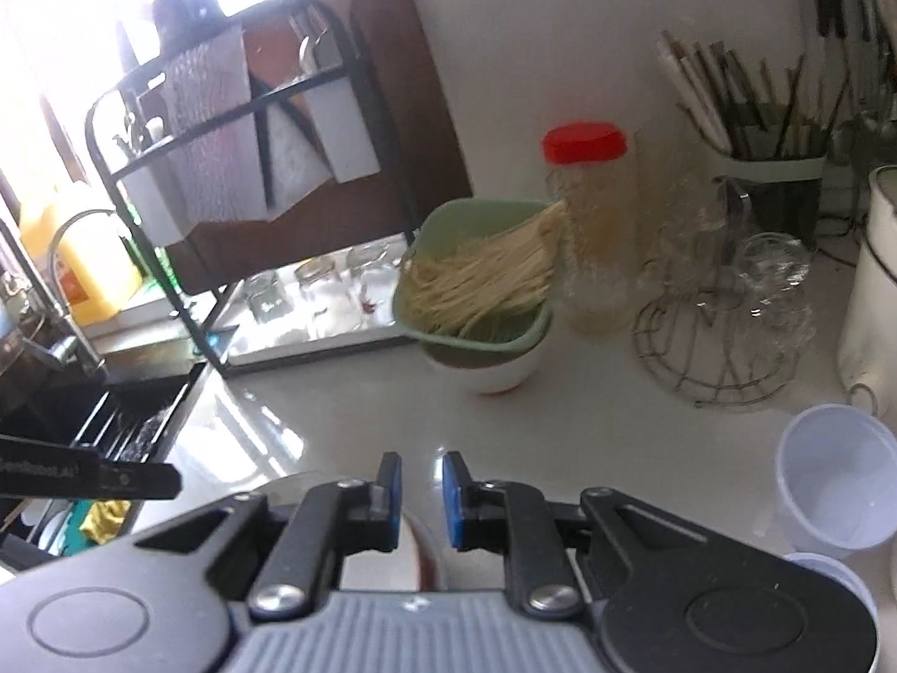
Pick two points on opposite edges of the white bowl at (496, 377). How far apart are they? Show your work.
Actual size ≈ 8.7 cm
Edges: (435, 370), (539, 362)
Size in the image = √((539 - 435)² + (370 - 362)²) = 104 px
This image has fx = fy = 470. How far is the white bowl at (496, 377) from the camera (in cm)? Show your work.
Depth = focal length × actual size / size in the image = 470 × 8.7 / 104 = 39.3 cm
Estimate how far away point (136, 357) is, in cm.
71.1
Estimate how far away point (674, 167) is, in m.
0.408
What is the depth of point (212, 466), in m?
0.454
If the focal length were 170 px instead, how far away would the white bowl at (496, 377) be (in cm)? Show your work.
Depth = focal length × actual size / size in the image = 170 × 8.7 / 104 = 14.2 cm
